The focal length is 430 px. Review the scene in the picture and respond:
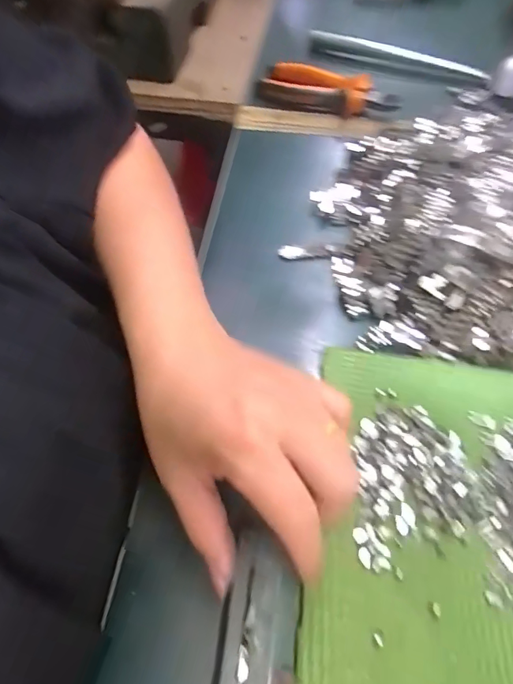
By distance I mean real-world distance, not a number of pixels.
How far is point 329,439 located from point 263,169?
0.881ft

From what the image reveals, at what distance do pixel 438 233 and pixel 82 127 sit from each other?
0.796ft

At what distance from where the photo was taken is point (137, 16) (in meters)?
0.42

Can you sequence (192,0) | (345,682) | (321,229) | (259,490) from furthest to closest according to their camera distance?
(192,0) → (321,229) → (345,682) → (259,490)

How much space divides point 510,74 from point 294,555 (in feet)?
1.84

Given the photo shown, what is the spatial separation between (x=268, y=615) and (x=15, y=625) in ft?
0.34

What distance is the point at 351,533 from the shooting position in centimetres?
23.5

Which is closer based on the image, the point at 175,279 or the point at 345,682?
the point at 345,682

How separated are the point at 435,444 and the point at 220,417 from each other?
141mm

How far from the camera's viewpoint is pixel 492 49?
0.68 m

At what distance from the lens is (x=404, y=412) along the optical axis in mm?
266

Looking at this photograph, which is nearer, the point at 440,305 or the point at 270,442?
the point at 270,442

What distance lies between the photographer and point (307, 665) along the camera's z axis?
21.3 cm

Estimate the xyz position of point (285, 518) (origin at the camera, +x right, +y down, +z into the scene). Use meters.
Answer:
(0.012, 0.070, 0.183)

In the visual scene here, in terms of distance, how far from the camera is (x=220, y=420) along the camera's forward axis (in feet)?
0.60

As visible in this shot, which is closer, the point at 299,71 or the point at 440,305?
the point at 440,305

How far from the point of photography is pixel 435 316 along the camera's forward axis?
293 millimetres

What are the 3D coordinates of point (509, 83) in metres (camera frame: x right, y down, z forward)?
(0.285, -0.292, 0.456)

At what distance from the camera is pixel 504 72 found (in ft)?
1.56

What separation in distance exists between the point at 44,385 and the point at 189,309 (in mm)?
92

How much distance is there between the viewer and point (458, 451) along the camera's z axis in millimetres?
252

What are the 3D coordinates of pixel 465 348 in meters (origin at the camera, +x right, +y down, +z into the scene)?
(0.139, 0.003, 0.288)

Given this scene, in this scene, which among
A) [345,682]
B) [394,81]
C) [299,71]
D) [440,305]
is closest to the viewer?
[345,682]
